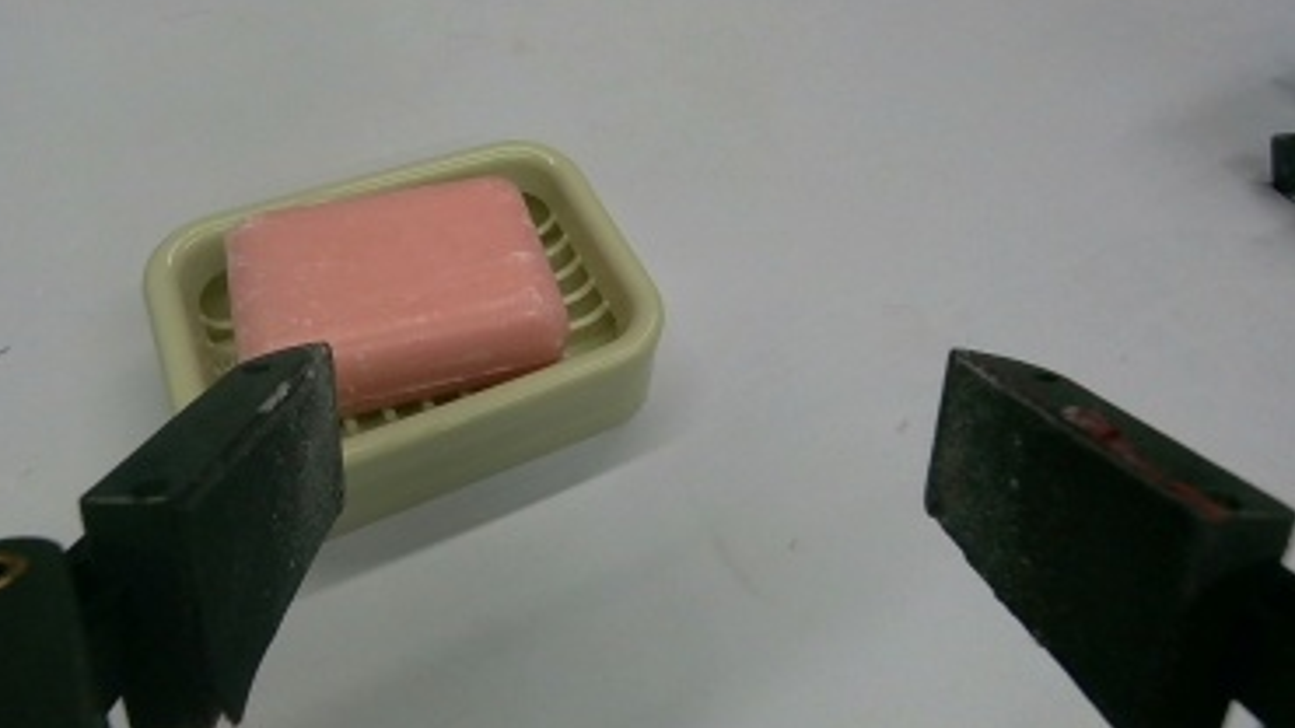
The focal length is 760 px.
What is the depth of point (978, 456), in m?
0.086
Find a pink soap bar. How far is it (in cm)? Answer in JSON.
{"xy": [404, 274], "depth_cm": 18.1}
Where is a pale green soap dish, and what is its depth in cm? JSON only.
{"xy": [421, 446], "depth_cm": 17.7}
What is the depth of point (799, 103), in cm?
30.4
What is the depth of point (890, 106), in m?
0.309
